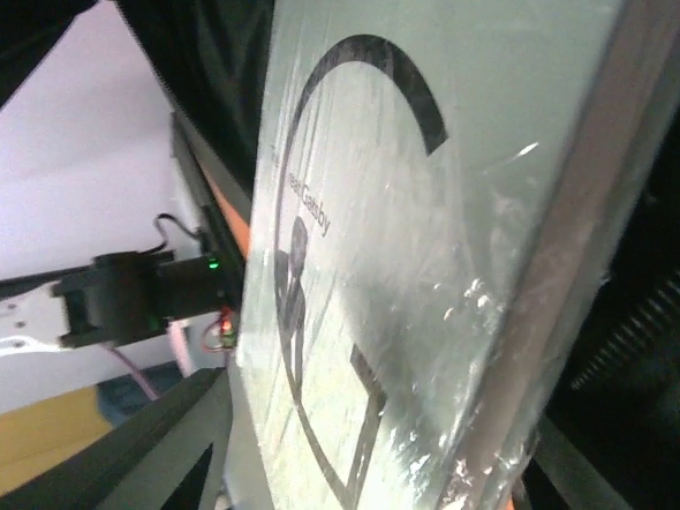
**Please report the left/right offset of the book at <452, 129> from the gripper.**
0.014 m right

